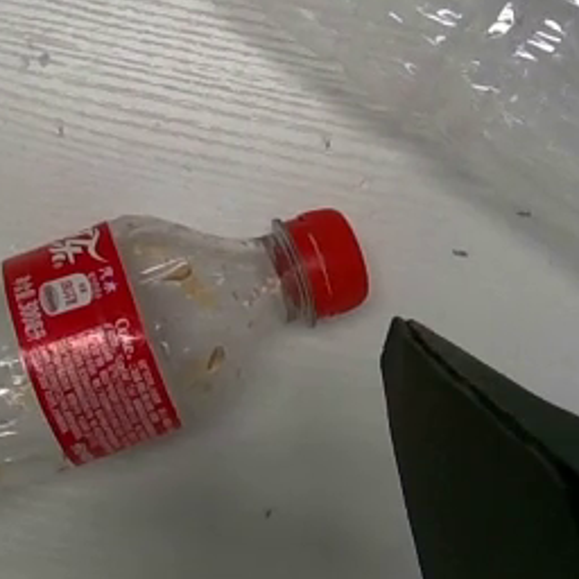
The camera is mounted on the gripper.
Left/right direction to push the red-labelled bottle to the red cap at pixel (324, 240): right.
the on-screen vertical direction for getting the red-labelled bottle to the red cap at pixel (324, 240) is up
